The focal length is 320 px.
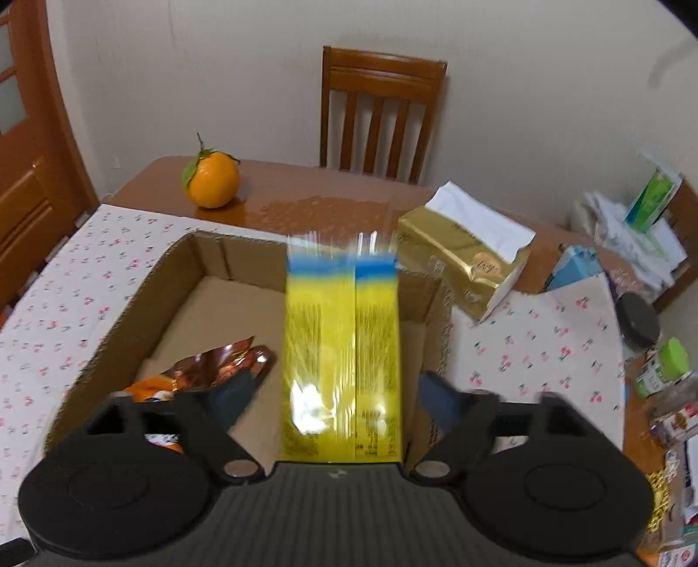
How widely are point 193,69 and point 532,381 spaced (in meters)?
1.416

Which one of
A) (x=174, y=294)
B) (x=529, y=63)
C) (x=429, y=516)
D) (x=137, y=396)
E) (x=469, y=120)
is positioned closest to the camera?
(x=429, y=516)

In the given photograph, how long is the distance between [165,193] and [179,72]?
96.6cm

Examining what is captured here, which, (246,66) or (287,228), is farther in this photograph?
(246,66)

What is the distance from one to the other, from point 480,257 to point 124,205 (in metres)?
0.529

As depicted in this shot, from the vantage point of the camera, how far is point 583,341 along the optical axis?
28.5 centimetres

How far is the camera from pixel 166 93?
1.039 meters

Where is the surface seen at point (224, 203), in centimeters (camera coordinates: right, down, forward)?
(-16.2, -13.5, 42.5)

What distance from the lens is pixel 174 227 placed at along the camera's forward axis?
1.303ft

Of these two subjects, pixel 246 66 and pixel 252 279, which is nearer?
pixel 252 279

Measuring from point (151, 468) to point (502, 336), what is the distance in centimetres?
33.8

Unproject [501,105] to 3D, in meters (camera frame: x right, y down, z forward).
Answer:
(0.521, -0.623, 0.811)

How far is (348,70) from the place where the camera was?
32.12 inches

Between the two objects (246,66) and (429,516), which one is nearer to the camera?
(429,516)

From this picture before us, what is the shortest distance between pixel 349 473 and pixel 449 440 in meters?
0.026

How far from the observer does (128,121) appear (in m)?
1.175

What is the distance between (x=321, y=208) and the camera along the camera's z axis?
436mm

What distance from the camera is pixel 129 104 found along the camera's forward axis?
109.7 centimetres

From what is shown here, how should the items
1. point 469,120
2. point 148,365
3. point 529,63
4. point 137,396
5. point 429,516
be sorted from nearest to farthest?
point 429,516 < point 137,396 < point 148,365 < point 529,63 < point 469,120

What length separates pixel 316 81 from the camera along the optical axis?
3.037ft

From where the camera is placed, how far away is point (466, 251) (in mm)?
306

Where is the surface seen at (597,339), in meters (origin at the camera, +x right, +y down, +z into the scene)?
(0.280, 0.044, 0.268)

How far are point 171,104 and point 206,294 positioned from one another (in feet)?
4.197
